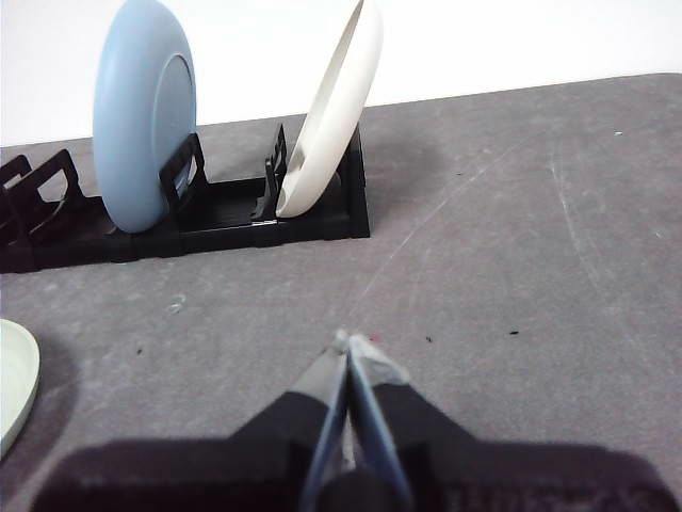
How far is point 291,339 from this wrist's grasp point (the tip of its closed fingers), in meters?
0.196

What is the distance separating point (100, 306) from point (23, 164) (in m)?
0.207

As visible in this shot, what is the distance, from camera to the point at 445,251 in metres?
0.390

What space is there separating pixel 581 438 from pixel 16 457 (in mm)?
302

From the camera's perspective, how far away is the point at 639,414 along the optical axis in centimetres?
24.5

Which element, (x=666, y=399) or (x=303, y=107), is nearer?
(x=666, y=399)

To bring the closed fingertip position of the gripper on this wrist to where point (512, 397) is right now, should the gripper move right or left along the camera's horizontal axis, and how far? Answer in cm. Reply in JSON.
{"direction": "right", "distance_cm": 8.9}

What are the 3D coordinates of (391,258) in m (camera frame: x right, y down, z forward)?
(0.034, 0.003, 0.391)

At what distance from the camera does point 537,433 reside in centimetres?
24.3

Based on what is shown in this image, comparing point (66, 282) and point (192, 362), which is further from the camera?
point (66, 282)

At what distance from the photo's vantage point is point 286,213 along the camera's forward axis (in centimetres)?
41.2

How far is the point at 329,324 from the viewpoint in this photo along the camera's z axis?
33.2 cm

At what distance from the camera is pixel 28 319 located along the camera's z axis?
378 mm

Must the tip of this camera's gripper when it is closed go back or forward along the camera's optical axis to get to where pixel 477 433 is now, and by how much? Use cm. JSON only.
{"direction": "forward", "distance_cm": 11.3}

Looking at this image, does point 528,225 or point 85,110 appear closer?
point 528,225

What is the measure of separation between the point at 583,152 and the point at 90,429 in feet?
1.678

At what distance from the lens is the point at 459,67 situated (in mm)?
726

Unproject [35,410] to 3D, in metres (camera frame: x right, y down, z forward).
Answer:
(-0.193, 0.096, 0.297)

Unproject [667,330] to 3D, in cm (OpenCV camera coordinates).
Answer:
(19.1, 4.5, 29.0)

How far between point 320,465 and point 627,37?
0.815 m

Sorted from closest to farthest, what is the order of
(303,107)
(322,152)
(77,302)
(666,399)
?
1. (666,399)
2. (322,152)
3. (77,302)
4. (303,107)

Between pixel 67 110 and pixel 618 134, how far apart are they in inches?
31.13

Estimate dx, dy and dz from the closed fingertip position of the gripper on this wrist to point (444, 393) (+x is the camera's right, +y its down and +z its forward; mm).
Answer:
(54, 52, 137)

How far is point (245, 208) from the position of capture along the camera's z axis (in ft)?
1.615

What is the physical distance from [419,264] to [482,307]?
0.228 ft

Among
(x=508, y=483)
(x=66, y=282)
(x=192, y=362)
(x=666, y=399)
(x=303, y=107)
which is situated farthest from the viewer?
(x=303, y=107)

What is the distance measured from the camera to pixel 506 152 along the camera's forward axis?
542 mm
